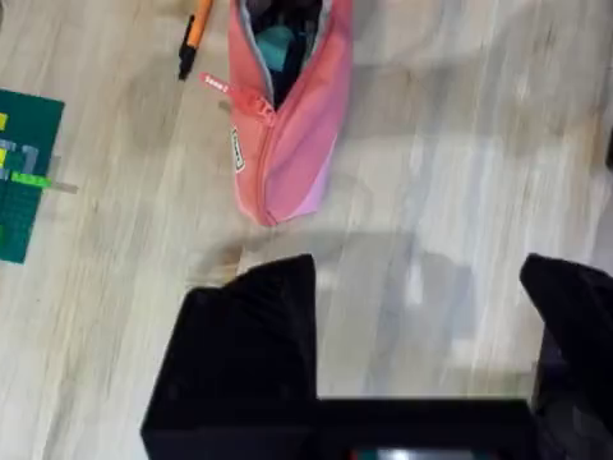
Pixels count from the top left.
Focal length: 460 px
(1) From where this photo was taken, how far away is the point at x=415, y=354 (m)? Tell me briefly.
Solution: It's roughly 0.423 metres from the lens.
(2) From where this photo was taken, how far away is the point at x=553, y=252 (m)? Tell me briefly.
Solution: It's roughly 0.428 metres from the lens.
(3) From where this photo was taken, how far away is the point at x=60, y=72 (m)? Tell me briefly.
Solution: It's roughly 0.459 metres from the lens.
